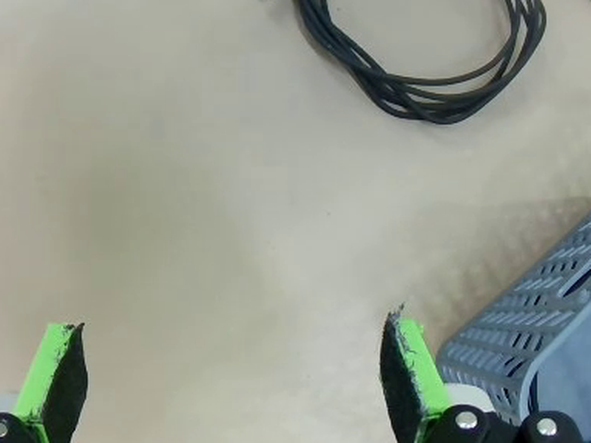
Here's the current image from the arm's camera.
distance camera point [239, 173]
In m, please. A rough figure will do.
0.34 m
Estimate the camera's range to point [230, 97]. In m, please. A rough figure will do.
0.34 m
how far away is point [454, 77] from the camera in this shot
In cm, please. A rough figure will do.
36 cm
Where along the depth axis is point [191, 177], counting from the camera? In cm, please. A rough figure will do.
33 cm
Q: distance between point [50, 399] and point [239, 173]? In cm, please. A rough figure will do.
24 cm
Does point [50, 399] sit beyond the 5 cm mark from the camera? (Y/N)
Y
